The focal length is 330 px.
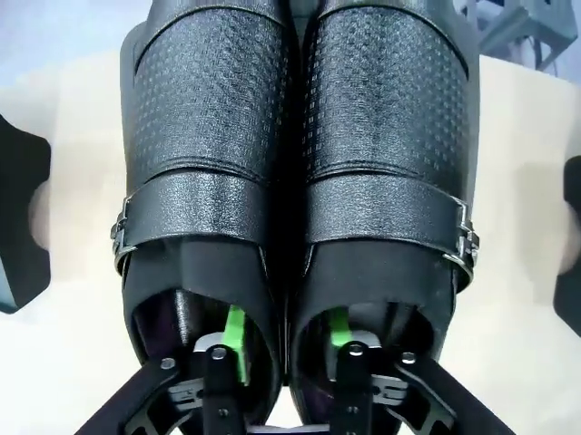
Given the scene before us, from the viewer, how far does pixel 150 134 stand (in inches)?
4.23

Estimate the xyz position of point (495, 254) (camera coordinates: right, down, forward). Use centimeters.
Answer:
(19.6, 3.0, 27.2)

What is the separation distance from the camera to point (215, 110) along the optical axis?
0.10 meters

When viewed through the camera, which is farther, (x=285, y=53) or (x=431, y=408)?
(x=285, y=53)

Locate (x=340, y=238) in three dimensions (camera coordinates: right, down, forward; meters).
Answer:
(0.015, 0.005, 0.097)

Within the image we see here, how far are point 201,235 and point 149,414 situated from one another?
0.06m

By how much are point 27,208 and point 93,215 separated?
0.08m

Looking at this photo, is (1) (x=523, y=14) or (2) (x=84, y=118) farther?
(1) (x=523, y=14)

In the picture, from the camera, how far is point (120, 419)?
0.07m

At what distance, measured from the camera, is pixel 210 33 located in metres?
0.10

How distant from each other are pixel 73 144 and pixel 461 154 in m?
0.35

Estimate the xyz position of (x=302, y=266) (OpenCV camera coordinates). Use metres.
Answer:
(0.004, 0.015, 0.108)

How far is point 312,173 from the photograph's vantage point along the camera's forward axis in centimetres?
10.8

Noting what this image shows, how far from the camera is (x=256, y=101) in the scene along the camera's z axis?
0.11 metres

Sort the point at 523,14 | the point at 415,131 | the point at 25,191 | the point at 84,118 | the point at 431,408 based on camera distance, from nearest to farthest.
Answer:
the point at 431,408
the point at 415,131
the point at 25,191
the point at 84,118
the point at 523,14

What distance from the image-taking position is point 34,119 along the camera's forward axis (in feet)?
0.95

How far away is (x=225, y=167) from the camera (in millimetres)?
101

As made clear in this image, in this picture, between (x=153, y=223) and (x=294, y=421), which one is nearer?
(x=153, y=223)

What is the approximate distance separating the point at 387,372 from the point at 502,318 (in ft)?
0.85

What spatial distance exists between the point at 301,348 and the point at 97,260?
27.2cm

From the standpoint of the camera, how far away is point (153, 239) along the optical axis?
0.320 feet

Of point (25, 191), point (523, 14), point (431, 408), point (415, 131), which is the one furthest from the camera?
point (523, 14)

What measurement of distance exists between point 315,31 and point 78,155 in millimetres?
290
